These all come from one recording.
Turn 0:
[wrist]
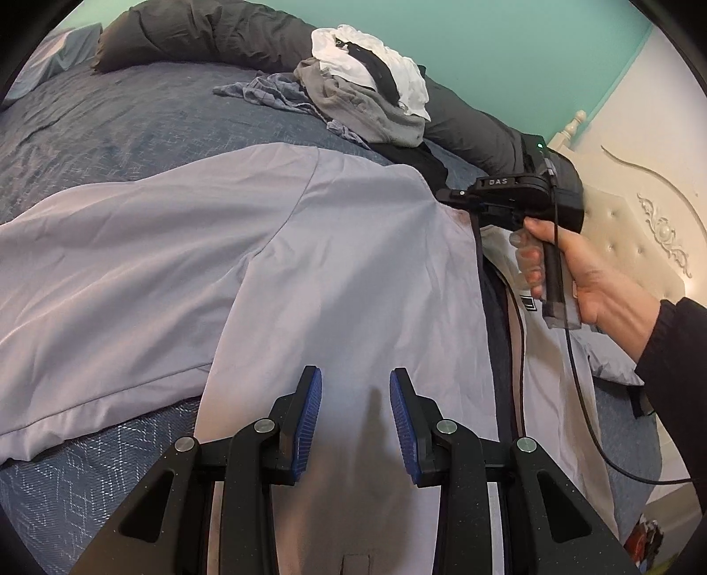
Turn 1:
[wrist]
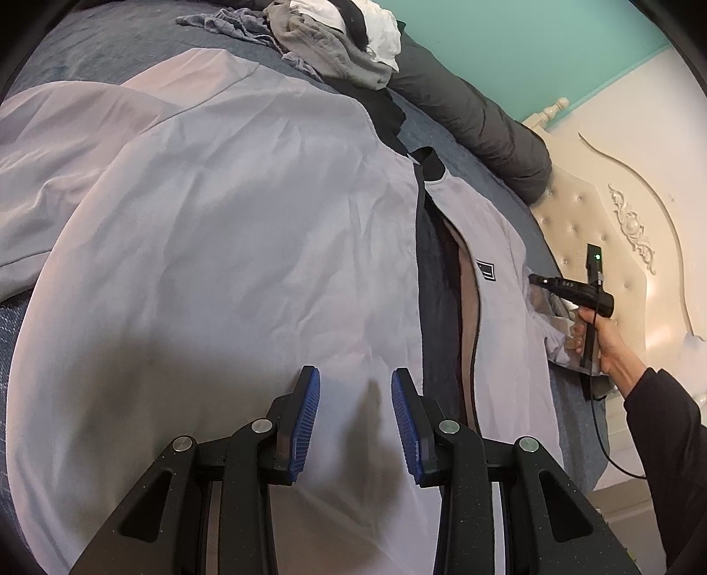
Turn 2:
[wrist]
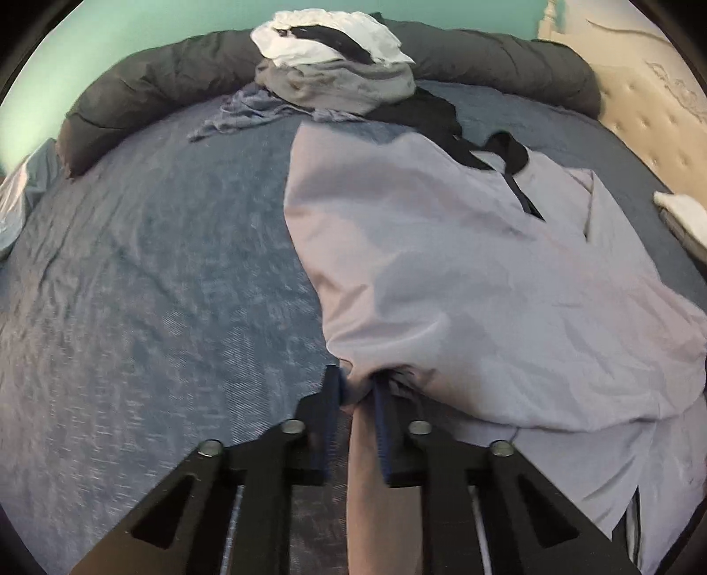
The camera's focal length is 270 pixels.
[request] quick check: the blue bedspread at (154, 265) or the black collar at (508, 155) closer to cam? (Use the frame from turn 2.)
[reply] The blue bedspread.
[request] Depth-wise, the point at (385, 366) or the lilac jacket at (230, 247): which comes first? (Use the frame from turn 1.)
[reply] The lilac jacket at (230, 247).
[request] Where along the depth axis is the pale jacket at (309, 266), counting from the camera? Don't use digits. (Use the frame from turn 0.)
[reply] Eighteen centimetres.
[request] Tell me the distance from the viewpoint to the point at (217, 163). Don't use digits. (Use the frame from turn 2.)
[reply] Twenty-nine centimetres.
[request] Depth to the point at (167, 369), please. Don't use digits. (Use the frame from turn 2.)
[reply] Sixteen centimetres.
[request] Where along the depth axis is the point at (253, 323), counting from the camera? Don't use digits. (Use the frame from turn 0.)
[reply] Fifteen centimetres.
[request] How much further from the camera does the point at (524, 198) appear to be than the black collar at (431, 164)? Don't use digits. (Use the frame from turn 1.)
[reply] Fifty-three centimetres.
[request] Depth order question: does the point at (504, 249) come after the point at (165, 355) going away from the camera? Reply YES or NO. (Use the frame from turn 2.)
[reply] YES.
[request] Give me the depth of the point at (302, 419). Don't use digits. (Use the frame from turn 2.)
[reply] Nine centimetres.
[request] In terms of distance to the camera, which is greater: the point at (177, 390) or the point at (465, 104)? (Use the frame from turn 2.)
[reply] The point at (465, 104).
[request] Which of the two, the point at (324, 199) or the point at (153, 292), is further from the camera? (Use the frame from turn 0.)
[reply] The point at (324, 199).
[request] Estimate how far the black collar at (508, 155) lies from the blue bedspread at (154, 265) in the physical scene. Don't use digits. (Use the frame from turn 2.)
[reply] Forty-five centimetres.
